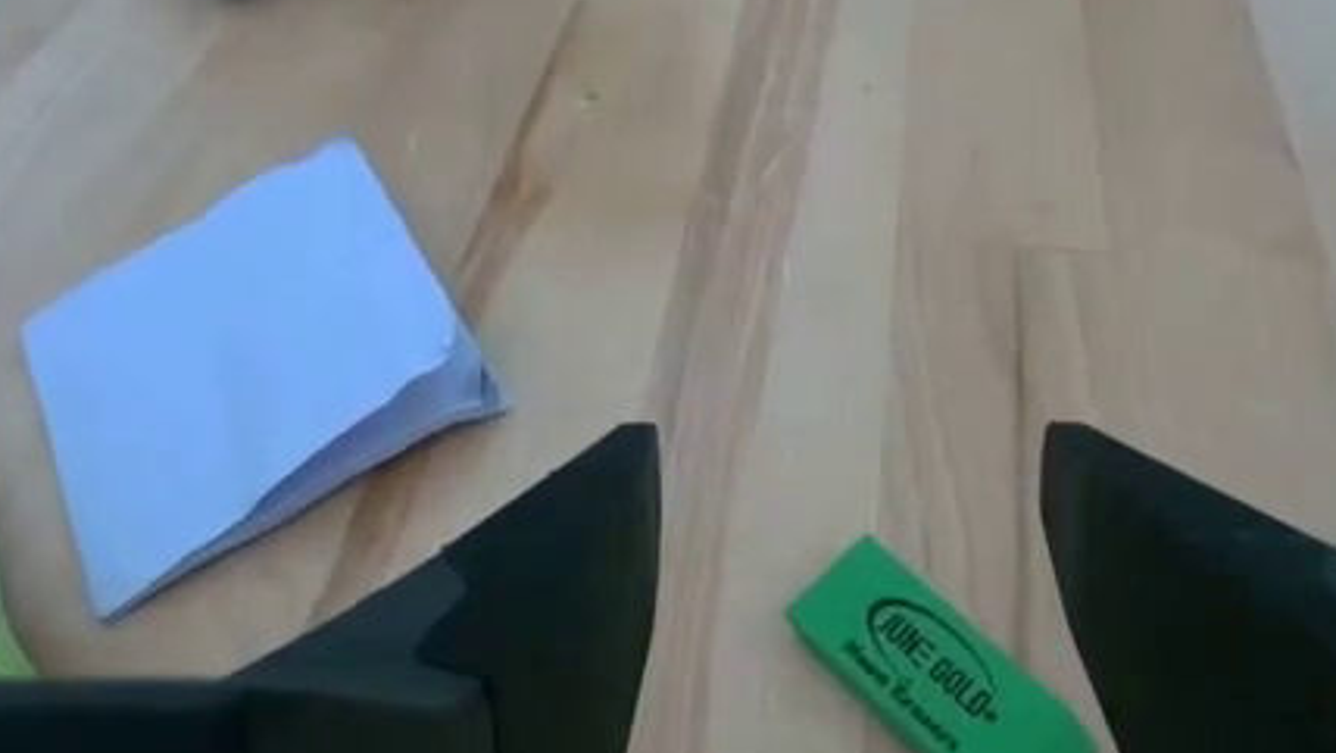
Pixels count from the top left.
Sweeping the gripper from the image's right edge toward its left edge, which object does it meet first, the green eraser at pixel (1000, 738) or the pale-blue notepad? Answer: the green eraser
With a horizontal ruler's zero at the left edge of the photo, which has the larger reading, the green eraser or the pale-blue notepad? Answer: the green eraser
